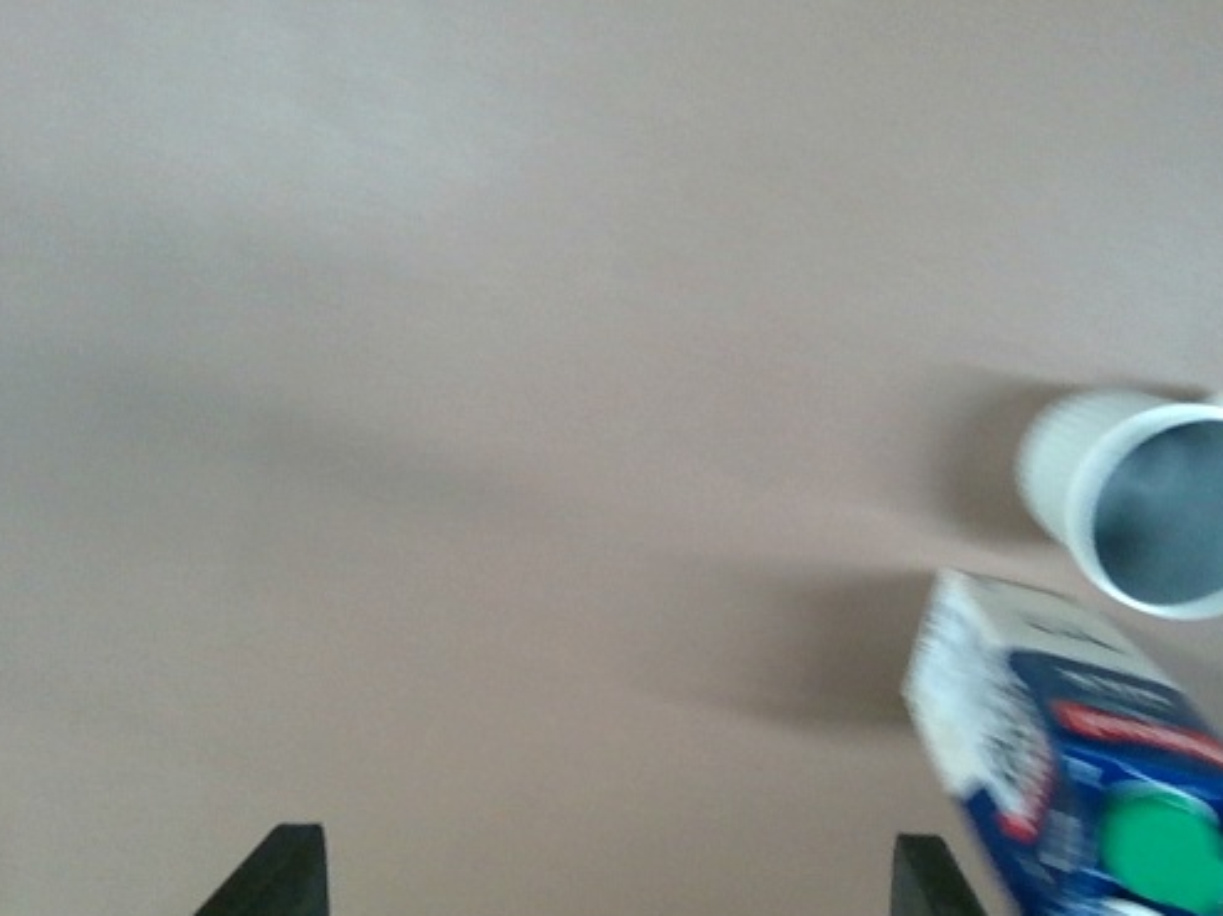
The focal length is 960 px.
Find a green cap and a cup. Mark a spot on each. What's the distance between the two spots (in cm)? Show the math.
Green cap: pixel (1162, 840), depth ~ 28.9 cm
Cup: pixel (1177, 501), depth ~ 45.1 cm
Gap across the image ~ 14.0 cm
Depth gap = 45.1 - 28.9 = 16.2 cm
Straight-line distance = sqrt(gap across the image**2 + depth gap**2) = sqrt(14.0**2 + 16.2**2) = 21.4 cm
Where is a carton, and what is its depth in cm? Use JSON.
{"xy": [1112, 808], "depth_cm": 29.4}
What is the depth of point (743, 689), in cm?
50.3
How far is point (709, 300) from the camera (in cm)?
45.9
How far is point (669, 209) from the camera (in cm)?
45.1
